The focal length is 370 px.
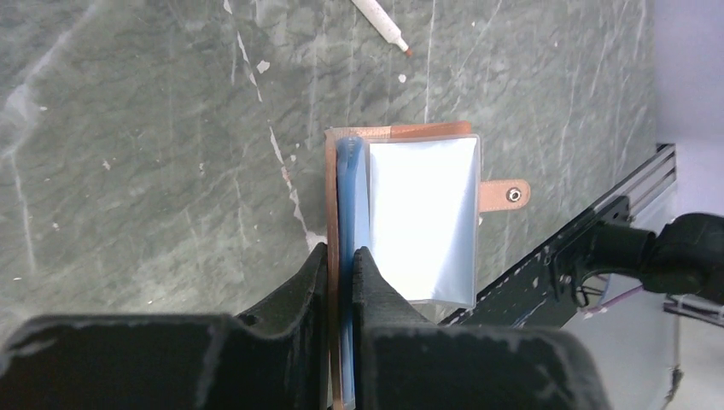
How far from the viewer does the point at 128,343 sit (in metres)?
0.033

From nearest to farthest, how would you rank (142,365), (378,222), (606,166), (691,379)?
(142,365), (378,222), (606,166), (691,379)

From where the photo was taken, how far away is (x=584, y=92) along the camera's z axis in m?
0.444

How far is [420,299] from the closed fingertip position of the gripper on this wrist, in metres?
0.071

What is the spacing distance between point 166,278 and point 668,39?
2.376ft

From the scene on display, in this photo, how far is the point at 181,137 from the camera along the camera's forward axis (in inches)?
8.30

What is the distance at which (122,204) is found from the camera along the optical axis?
199 millimetres

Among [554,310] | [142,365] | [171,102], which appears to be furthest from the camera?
[554,310]

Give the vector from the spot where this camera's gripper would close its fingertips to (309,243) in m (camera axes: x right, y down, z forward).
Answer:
(-0.031, 0.009, 0.115)

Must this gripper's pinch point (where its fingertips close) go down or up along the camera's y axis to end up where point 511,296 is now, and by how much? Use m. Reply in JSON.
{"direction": "down", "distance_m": 0.082}

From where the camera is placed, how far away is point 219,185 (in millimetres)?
226

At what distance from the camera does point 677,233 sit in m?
0.400

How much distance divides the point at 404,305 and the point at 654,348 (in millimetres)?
857

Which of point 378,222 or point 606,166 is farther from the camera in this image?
point 606,166

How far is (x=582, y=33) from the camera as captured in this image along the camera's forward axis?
426mm

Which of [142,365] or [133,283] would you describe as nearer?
[142,365]

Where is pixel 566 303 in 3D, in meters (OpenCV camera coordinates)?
(0.267, 0.125, 0.476)

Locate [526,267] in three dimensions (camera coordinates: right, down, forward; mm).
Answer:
(188, 69, 419)

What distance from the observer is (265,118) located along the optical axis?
23.6 centimetres

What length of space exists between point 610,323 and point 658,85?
0.384 metres

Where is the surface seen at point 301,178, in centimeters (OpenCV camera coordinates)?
(-4.1, -2.0, 25.5)

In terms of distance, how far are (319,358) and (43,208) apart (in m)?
0.185

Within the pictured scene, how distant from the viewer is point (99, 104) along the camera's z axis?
0.617 feet

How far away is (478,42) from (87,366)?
1.205ft

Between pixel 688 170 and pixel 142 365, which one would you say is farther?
pixel 688 170

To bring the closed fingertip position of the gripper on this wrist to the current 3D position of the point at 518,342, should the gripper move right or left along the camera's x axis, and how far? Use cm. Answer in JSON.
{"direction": "right", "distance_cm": 2.0}

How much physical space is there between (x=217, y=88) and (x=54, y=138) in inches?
3.33
